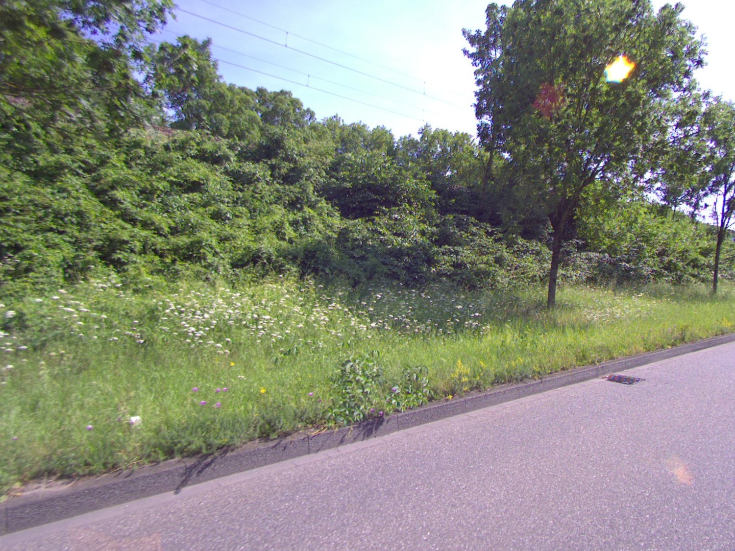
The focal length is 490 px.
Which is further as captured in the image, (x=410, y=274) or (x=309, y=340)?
(x=410, y=274)

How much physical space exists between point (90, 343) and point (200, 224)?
650 cm

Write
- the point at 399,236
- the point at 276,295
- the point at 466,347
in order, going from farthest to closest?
the point at 399,236, the point at 276,295, the point at 466,347

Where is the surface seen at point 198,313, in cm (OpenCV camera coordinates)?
(-268, 58, 785)

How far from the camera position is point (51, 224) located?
9.73m

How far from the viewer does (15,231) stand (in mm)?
9404

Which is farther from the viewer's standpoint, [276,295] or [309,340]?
[276,295]

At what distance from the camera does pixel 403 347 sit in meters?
7.35

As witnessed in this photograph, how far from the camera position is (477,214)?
71.7ft

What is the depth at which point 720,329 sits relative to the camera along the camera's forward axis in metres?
11.2

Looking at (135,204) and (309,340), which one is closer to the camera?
(309,340)

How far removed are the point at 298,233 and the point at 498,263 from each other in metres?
7.84

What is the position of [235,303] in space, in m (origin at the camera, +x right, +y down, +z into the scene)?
(-2.19, 0.45, 8.19)

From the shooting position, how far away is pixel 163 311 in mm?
7091

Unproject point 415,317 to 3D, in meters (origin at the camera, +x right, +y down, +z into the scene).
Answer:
(0.90, 0.76, 9.17)

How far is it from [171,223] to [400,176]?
25.9 feet

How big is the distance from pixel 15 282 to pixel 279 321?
13.7 ft

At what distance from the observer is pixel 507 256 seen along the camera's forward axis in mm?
17507

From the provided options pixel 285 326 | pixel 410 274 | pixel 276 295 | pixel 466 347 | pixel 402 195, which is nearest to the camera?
pixel 466 347

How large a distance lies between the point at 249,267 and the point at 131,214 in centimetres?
301

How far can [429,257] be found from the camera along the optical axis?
15.2 metres

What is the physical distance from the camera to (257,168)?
51.5 feet

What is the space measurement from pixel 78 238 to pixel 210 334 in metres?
5.48
